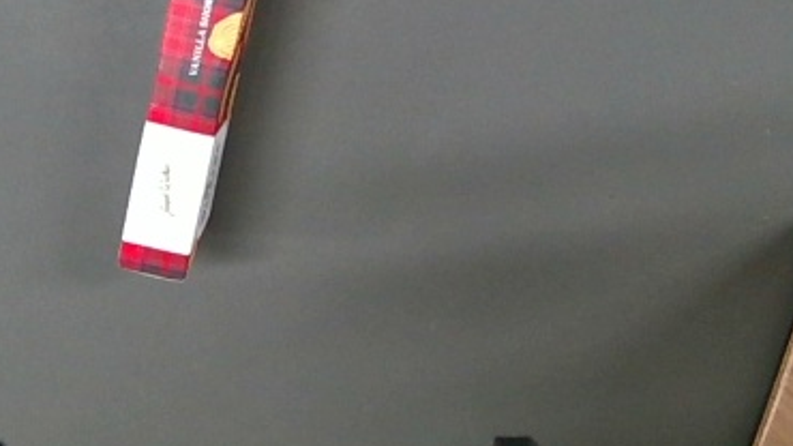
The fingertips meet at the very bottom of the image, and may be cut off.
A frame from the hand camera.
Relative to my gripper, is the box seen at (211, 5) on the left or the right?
Left.
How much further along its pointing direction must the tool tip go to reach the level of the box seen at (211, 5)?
0.320 m.
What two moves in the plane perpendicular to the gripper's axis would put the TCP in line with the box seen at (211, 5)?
Left 0.039 m, up 0.097 m.
